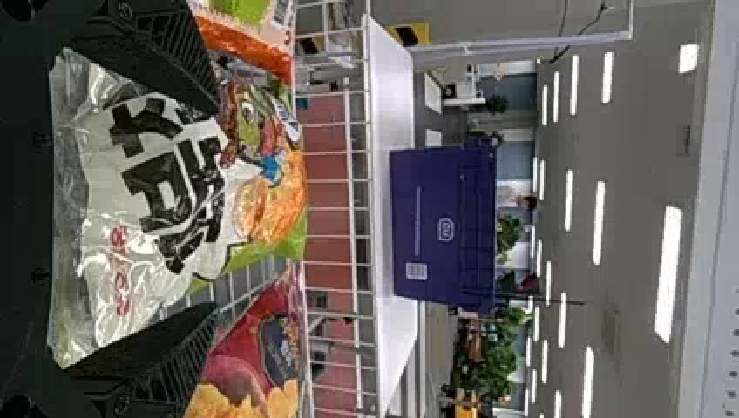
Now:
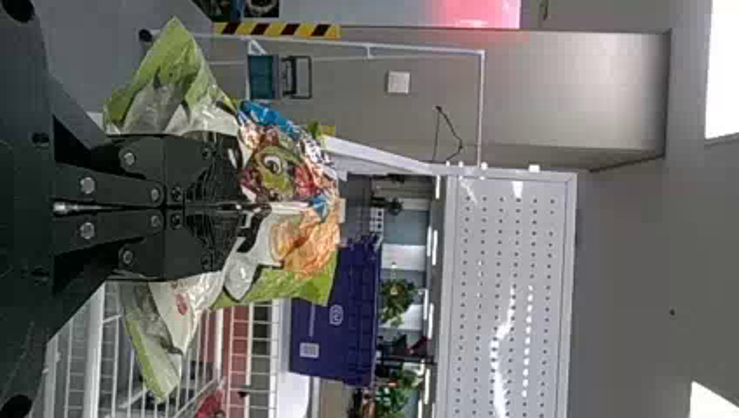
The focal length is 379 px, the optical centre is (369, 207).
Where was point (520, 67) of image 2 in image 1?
out of view
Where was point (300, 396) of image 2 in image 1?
[409, 323]
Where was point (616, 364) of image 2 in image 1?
out of view
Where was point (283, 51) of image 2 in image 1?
out of view
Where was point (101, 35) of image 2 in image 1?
out of view
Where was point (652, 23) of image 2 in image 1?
out of view
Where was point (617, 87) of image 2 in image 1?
out of view
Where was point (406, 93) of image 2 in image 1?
out of view
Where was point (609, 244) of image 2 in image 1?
out of view
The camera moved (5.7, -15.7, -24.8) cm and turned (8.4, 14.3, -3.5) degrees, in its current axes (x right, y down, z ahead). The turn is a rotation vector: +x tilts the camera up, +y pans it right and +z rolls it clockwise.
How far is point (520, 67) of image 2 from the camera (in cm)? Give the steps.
In image 1: out of view, so can't triangulate
Depth ≈ 219.4 cm
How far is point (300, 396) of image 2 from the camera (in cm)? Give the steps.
In image 1: (409, 323)
Lens distortion: small
Corrected for the turn = (409, 323) rotated by (-8.4, -14.3, 3.5) degrees = (304, 388)
Parallax in y = 388 − 396 = -8 px, too small to triangulate
Depth ≈ 161.7 cm
